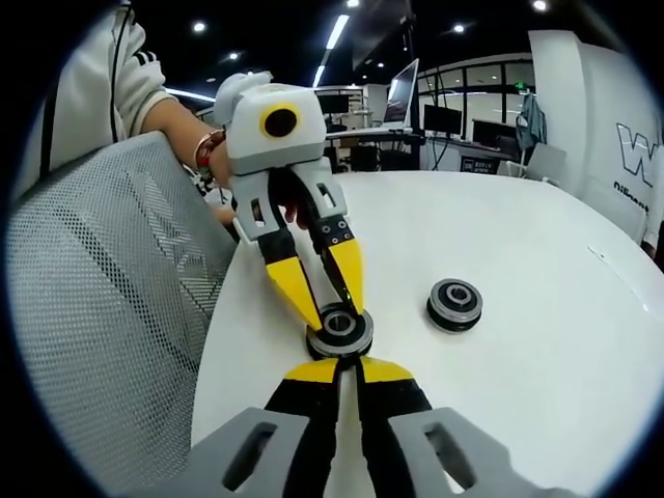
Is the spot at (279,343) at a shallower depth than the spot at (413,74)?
Yes
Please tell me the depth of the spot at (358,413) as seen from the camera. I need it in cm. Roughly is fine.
10 cm
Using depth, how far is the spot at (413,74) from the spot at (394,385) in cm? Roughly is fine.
74 cm
